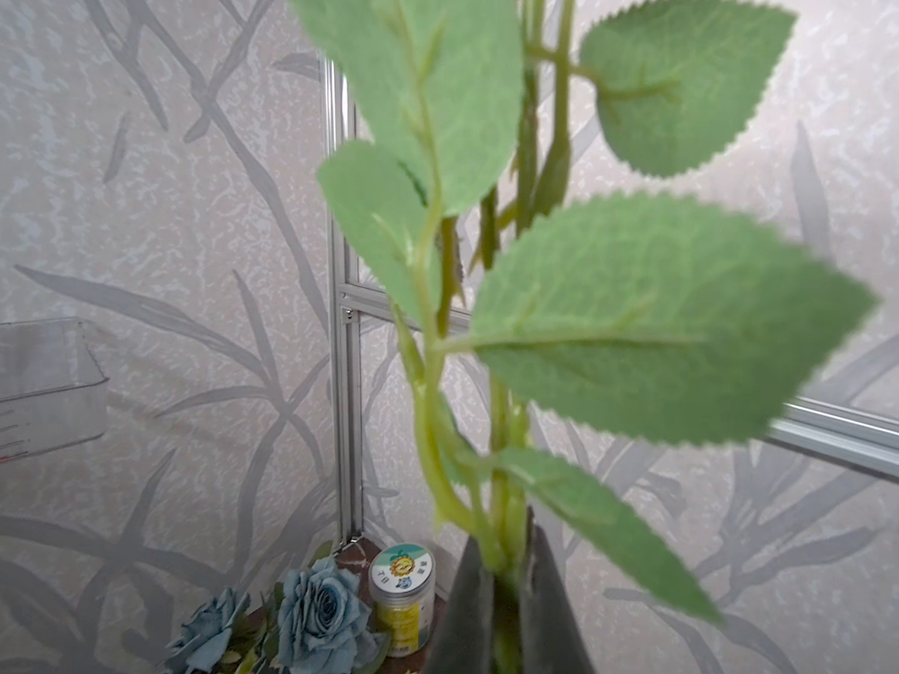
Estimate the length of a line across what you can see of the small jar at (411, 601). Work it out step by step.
True span ≈ 7.2 cm
Endpoints: (374, 601), (433, 601)
Apparent span = 433 - 374 = 59 px
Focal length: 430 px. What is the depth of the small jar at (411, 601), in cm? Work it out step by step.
Distance = focal length · true span / apparent span = 430 · 7.2 / 59 = 52.5 cm
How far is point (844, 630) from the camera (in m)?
0.353
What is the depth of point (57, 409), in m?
0.358
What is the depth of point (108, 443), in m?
0.488
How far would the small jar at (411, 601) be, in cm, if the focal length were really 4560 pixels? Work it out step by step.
Distance = focal length · true span / apparent span = 4560 · 7.2 / 59 = 556.5 cm
